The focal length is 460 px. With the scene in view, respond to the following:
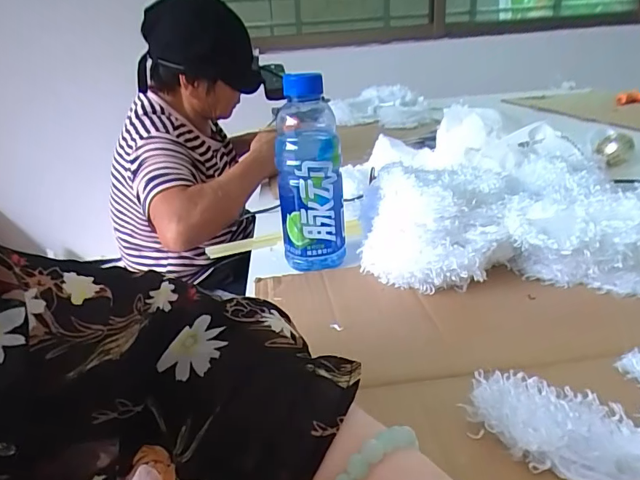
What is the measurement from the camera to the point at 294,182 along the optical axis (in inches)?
19.08

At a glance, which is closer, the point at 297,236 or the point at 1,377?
the point at 1,377

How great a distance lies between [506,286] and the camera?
1.506ft

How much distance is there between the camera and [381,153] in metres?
0.861

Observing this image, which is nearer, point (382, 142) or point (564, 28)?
point (382, 142)

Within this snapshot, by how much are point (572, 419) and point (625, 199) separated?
269mm

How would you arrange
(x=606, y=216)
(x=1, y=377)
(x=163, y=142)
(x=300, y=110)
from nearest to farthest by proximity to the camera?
(x=1, y=377) → (x=606, y=216) → (x=300, y=110) → (x=163, y=142)

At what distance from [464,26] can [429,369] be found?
2.679m

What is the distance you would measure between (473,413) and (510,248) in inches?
8.29

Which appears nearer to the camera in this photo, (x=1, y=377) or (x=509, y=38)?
(x=1, y=377)

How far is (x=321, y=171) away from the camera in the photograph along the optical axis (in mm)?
475

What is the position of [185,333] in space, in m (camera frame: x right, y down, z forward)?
(-0.072, 0.050, 0.244)

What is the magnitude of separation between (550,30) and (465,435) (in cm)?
260.1

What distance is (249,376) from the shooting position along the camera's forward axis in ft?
0.778

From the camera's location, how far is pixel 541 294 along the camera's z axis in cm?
44.1

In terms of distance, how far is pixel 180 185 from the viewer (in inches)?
29.74

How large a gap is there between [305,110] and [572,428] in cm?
37.9

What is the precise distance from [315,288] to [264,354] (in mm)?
237

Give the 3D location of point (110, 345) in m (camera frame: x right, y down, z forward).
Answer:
(-0.103, 0.052, 0.222)

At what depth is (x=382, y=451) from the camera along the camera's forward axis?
205 mm

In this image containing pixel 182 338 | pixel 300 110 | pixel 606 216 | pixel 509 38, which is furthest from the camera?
pixel 509 38

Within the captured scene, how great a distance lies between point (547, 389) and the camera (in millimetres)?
289

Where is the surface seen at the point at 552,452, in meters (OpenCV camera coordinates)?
(0.133, 0.121, 0.265)
